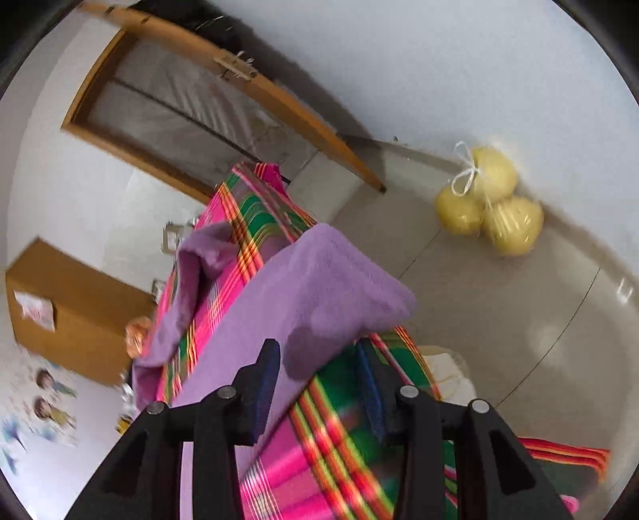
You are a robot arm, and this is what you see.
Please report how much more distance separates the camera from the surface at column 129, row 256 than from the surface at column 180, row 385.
128 centimetres
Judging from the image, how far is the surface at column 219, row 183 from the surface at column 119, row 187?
83 centimetres
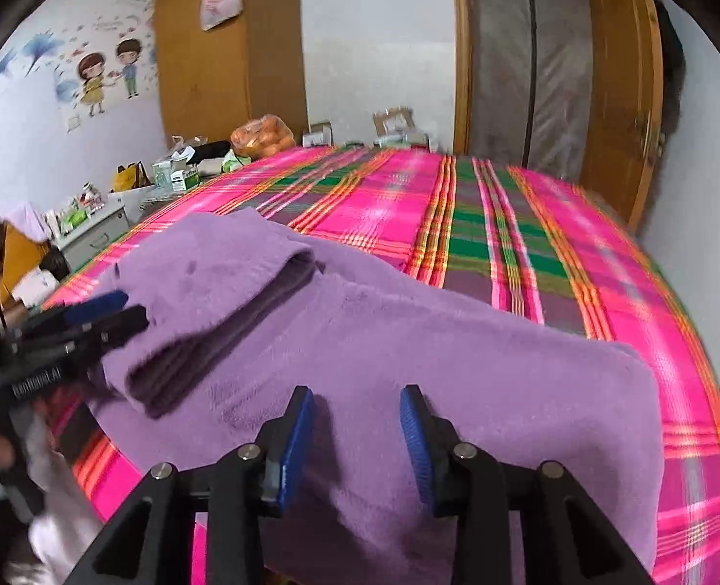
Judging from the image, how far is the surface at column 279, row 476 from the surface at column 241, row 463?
1 centimetre
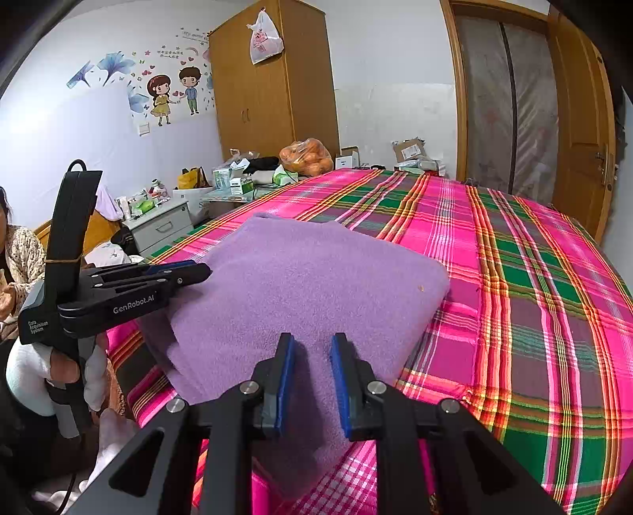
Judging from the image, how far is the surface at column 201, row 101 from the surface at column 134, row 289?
215 centimetres
